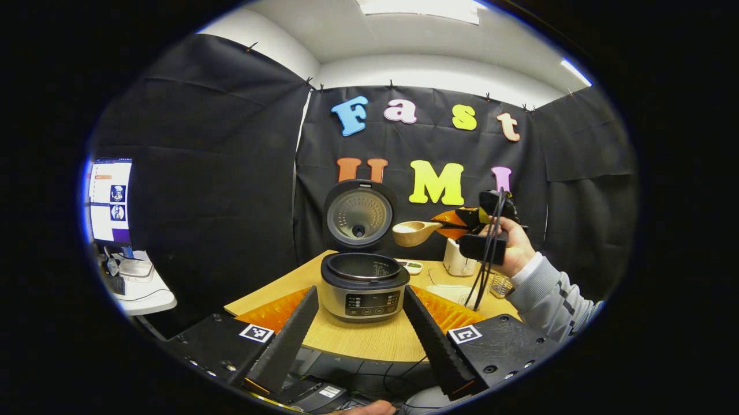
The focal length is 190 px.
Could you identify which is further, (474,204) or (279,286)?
(474,204)

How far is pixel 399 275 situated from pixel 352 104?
119.1 cm

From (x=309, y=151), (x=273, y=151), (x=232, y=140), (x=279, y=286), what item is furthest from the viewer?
(x=309, y=151)

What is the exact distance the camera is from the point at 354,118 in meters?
1.063

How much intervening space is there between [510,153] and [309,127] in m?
1.341

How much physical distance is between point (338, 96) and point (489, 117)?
1073 millimetres

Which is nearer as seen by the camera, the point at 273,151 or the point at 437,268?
the point at 437,268

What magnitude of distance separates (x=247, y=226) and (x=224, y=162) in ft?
1.295

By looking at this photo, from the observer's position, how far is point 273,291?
1.468ft

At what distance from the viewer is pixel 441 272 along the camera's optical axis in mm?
725

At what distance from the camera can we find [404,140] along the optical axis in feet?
3.387

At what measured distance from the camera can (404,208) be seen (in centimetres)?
102.7

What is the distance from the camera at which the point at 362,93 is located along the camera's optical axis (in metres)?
1.051

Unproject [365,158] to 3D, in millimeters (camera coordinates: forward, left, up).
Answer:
(1062, 18, 340)

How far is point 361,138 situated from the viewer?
3.487ft

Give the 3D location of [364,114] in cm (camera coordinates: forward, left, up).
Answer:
(105.5, 2.3, 68.8)

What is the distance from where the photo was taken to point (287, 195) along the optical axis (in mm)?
1031

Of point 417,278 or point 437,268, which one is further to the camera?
point 437,268

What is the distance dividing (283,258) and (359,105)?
1.225 meters

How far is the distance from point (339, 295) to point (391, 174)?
0.839 m

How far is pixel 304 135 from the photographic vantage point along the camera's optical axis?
1.072 m

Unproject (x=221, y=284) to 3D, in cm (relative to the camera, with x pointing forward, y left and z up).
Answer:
(63.1, 74.1, -43.7)

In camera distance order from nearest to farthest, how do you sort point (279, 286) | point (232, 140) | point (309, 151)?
point (279, 286)
point (232, 140)
point (309, 151)
